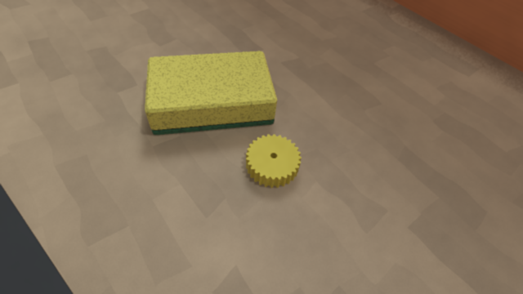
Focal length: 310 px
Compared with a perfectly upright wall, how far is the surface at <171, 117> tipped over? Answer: 0 deg.
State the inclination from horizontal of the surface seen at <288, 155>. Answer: 0 deg.
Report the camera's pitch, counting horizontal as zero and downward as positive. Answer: 53 deg.
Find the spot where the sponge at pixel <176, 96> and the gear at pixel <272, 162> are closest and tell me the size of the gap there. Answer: 2.0 cm.
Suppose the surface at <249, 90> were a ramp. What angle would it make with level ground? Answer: 0 deg.
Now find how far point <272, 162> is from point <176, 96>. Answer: 9.2 cm.
